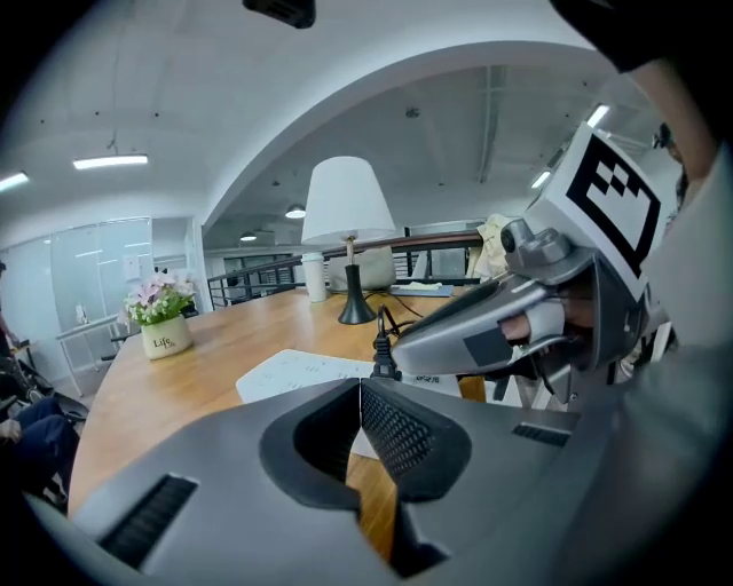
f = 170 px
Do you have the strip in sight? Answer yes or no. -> yes
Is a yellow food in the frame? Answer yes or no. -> no
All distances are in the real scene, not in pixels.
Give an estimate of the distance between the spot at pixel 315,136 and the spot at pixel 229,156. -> approx. 1.39m
